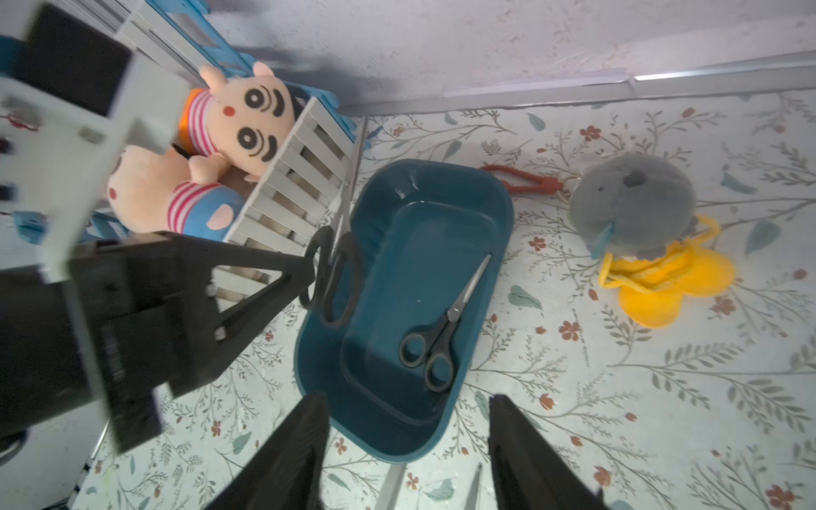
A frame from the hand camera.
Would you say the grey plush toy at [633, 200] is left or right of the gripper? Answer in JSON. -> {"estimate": "right"}
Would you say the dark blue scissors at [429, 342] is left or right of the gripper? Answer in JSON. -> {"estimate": "right"}
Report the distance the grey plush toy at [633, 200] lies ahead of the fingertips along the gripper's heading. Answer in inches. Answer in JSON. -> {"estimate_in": 5.2}
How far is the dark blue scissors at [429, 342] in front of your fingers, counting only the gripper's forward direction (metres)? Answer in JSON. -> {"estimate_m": 0.160}
